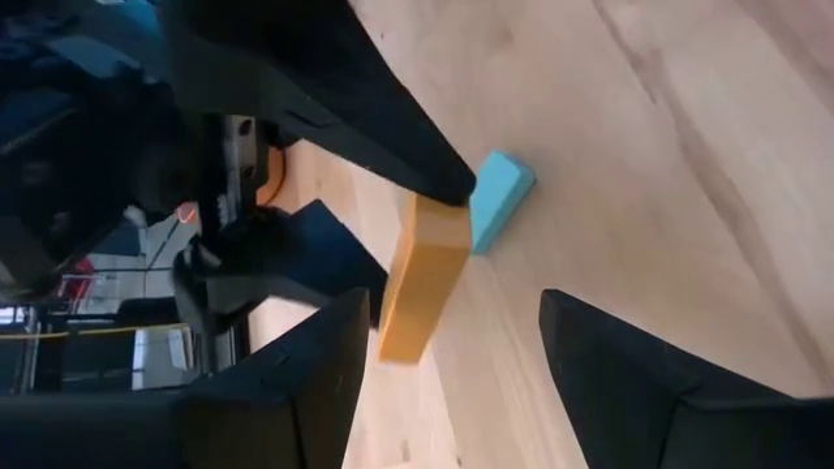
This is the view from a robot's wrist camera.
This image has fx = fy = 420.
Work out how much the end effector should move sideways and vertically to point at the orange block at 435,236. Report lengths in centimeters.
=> left by 0.6cm, then up by 2.2cm
